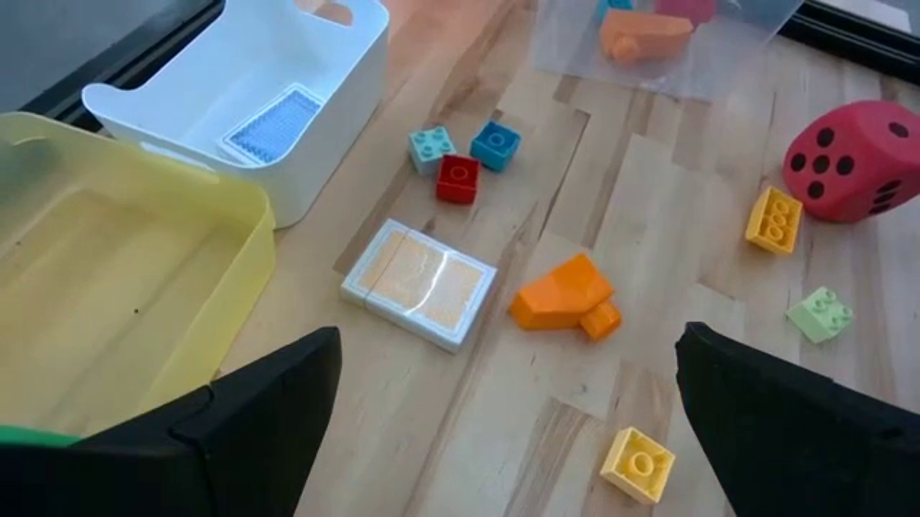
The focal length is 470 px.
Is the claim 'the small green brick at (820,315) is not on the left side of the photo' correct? yes
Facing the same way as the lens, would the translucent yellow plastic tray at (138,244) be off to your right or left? left
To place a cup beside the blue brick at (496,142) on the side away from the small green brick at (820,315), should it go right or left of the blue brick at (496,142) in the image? left
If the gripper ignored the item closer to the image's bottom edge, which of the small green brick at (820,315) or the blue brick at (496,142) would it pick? the blue brick
